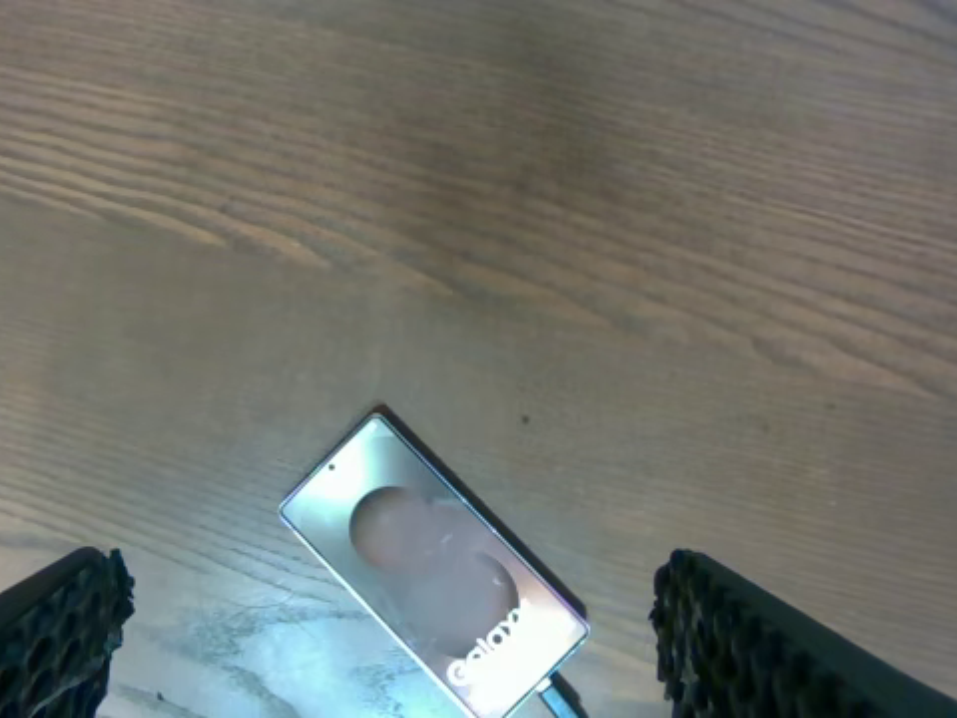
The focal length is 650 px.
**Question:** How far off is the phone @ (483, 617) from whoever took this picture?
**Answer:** I'd say 34.4 centimeters.

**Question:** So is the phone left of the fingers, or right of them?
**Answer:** right

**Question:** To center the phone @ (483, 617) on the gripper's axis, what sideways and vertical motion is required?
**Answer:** You'd move 4.8 centimeters to the right and 20.2 centimeters down.

